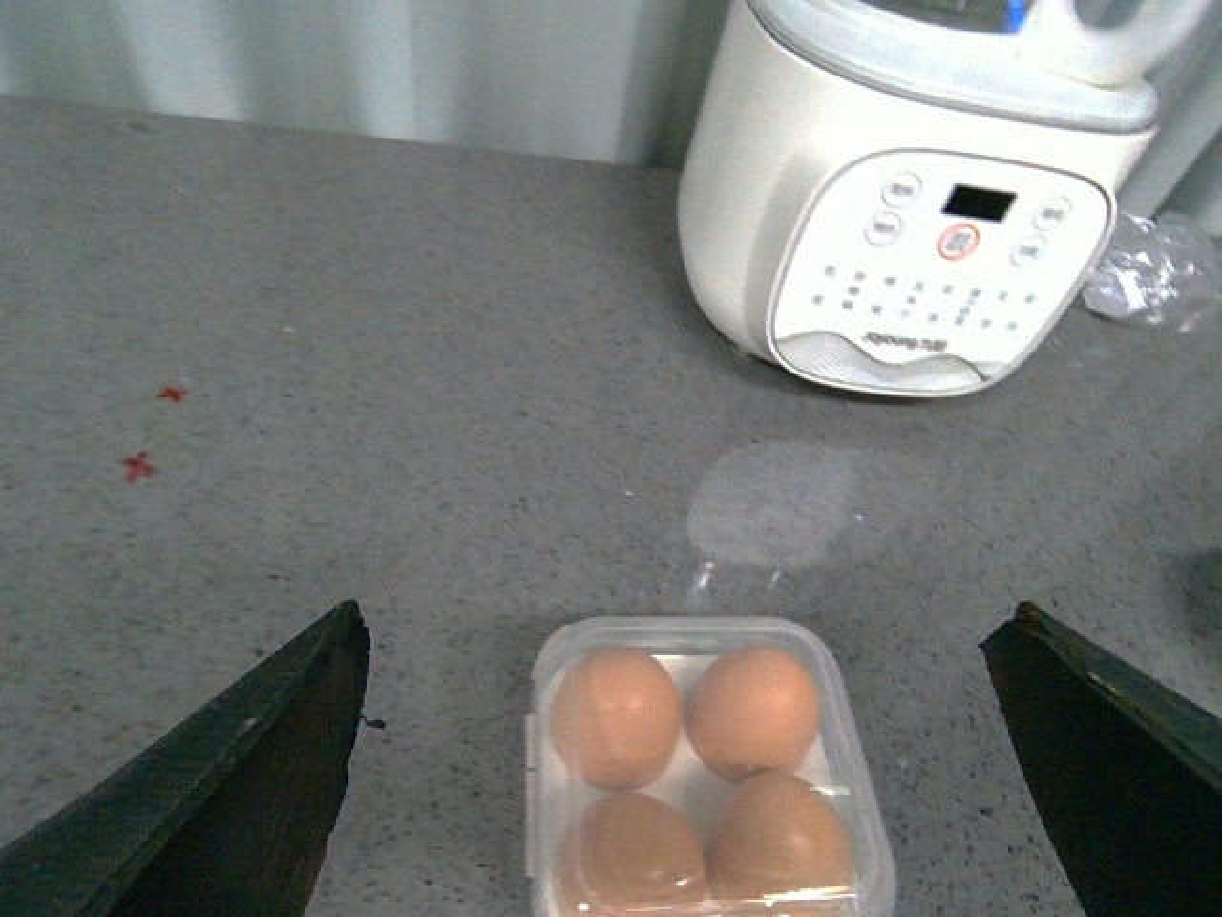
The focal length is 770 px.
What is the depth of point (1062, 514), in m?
0.416
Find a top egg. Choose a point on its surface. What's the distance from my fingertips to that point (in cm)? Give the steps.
Where the fingertips would meet: at (676, 631), depth ~ 10.2 cm
Top egg: at (753, 705), depth ~ 23.9 cm
Forward = object depth - fingertip depth = 23.9 - 10.2 = 13.7 cm
Right of the fingertips ~ 3.6 cm
Down from the fingertips ~ 5.3 cm
Total distance = sqrt(forward**2 + right**2 + down**2) = sqrt(13.7**2 + 3.6**2 + 5.3**2) = 15.1 cm
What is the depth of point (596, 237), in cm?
53.5
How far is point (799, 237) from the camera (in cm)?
36.0
